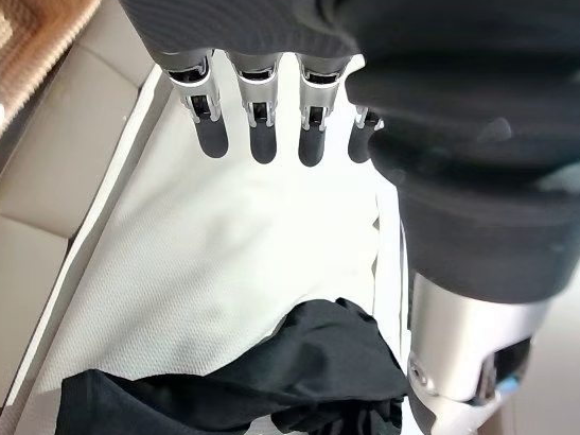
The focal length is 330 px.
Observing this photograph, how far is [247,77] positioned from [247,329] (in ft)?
0.85

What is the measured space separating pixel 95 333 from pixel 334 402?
0.25 metres

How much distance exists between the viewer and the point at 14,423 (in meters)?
0.28

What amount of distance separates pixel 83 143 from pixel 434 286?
1.376 ft

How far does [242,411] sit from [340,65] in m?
0.27

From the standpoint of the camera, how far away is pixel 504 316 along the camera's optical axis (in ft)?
0.21

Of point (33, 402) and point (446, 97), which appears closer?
point (446, 97)

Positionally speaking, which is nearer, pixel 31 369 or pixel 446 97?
pixel 446 97

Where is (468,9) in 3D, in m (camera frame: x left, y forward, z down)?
(-0.023, 0.043, -0.026)

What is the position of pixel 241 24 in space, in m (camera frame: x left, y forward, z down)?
(0.010, 0.070, -0.040)

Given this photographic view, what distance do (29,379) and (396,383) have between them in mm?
375

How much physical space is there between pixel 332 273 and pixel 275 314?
0.13m

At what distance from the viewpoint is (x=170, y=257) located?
1.109 ft

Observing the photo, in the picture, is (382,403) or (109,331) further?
(382,403)

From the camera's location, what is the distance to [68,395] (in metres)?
0.24

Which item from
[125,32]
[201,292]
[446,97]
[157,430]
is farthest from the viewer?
[125,32]

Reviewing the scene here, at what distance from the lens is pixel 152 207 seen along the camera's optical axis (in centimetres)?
36.0

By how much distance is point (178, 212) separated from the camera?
357 millimetres

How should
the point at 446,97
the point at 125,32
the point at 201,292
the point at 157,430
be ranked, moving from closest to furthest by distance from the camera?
the point at 446,97 < the point at 157,430 < the point at 201,292 < the point at 125,32

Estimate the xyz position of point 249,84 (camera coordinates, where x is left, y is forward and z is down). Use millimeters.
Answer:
(16, 137, -54)

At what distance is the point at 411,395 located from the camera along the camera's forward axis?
9.0 centimetres

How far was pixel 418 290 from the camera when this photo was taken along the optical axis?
0.07 m

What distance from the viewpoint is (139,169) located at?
0.39m
